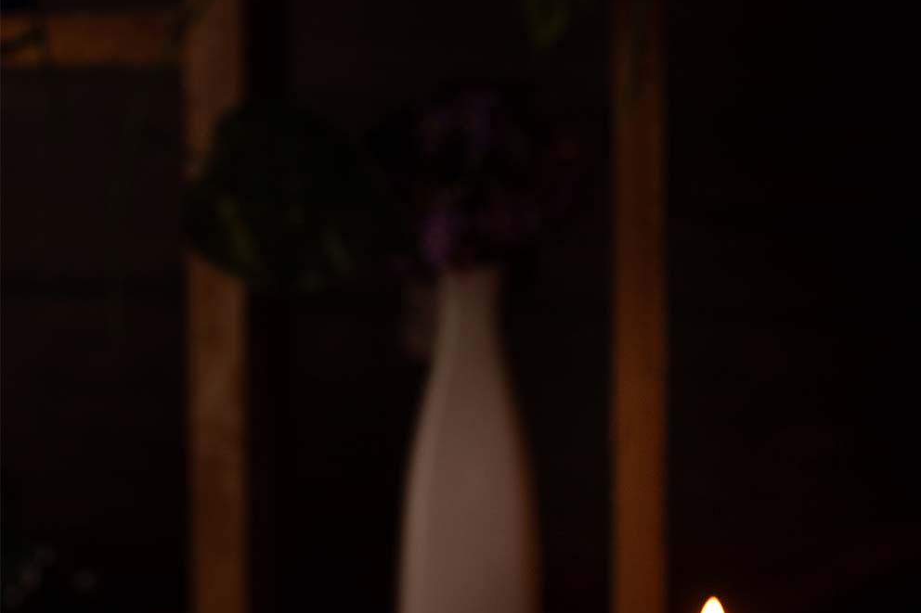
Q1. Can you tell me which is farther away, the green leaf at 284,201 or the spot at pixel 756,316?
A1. the spot at pixel 756,316

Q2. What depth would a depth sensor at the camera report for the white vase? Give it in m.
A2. 1.2m

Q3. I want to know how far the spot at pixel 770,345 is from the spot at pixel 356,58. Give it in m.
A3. 0.3m

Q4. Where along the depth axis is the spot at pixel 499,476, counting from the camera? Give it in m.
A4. 1.2m

